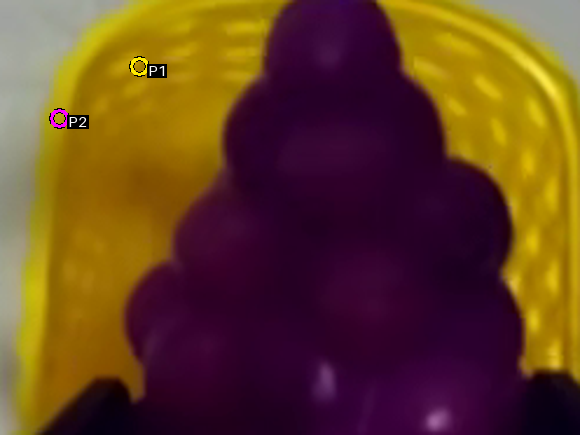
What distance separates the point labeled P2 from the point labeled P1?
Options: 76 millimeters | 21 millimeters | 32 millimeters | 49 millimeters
32 millimeters
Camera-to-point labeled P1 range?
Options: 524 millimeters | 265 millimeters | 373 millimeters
265 millimeters
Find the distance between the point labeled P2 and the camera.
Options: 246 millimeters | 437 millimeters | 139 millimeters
246 millimeters
